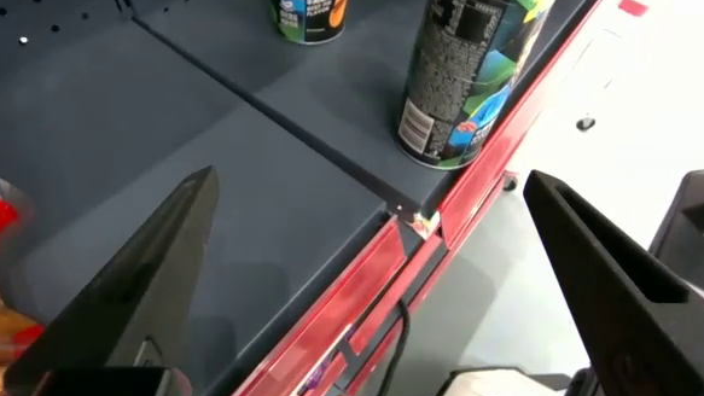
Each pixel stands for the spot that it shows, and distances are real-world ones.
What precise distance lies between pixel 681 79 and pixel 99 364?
225.2 centimetres

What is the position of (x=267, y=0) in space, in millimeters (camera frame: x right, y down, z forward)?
(-82, -190, 385)

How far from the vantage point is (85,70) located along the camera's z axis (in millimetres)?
310

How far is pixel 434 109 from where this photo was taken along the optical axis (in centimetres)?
25.5

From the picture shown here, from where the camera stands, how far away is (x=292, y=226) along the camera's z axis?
251 millimetres

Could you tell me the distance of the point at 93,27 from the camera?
0.329m

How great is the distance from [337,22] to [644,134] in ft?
5.790

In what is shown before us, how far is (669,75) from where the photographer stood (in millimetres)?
1727

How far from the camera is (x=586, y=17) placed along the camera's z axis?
1.389 ft

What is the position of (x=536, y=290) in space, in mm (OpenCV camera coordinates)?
(565, 285, 1236)

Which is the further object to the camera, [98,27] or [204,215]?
[98,27]

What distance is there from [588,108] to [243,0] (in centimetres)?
173.9

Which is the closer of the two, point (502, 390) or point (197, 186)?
point (197, 186)

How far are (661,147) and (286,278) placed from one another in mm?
1887

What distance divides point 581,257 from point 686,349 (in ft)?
0.099

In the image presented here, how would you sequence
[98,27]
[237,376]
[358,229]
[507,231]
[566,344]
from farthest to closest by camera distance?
[507,231] → [566,344] → [98,27] → [358,229] → [237,376]

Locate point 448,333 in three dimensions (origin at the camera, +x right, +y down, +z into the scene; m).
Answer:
(0.269, 0.382, 1.124)

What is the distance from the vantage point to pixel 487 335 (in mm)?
1137

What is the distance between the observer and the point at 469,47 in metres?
0.214

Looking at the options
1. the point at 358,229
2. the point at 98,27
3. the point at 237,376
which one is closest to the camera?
the point at 237,376

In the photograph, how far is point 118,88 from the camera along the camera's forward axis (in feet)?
0.993

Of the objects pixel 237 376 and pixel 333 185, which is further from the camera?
pixel 333 185

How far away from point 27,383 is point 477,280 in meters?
1.261
